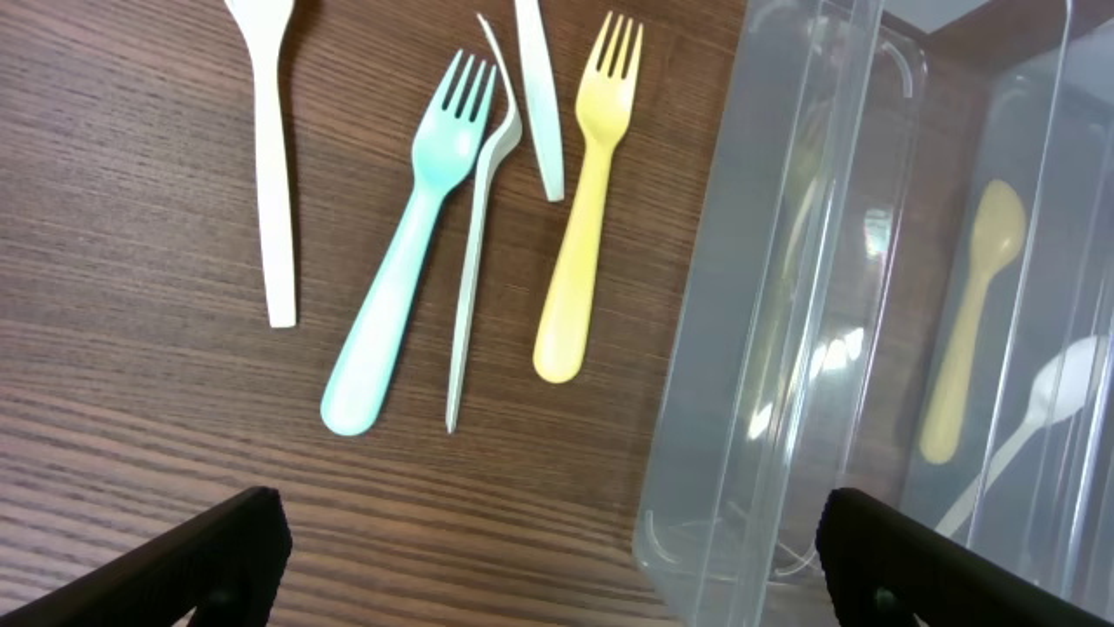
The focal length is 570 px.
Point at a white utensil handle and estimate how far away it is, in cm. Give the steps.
Position in the image: (272, 180)
Edges: (264, 60), (283, 326)
Size in the image = sqrt((283 - 264)^2 + (326 - 60)^2) = 267 px
Physical size: about 10.1 cm
Depth = focal length * physical size / size in the image = 570 * 10.1 / 267 = 21.6 cm
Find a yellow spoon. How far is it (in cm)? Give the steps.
Position in the image: (999, 218)
Edges: (940, 463), (1009, 187)
Size in the image = sqrt((1009 - 940)^2 + (463 - 187)^2) = 284 px
Physical size: about 16.0 cm
Depth = focal length * physical size / size in the image = 570 * 16.0 / 284 = 32.1 cm
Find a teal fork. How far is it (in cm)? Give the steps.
Position in the image: (449, 131)
Edges: (344, 434), (470, 80)
Size in the image = sqrt((470 - 344)^2 + (434 - 80)^2) = 376 px
Physical size: about 15.4 cm
Depth = focal length * physical size / size in the image = 570 * 15.4 / 376 = 23.3 cm
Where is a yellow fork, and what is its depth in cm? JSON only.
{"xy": [604, 98], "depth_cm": 24.9}
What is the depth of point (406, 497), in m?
0.233
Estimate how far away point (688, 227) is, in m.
0.266
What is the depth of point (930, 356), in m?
0.306
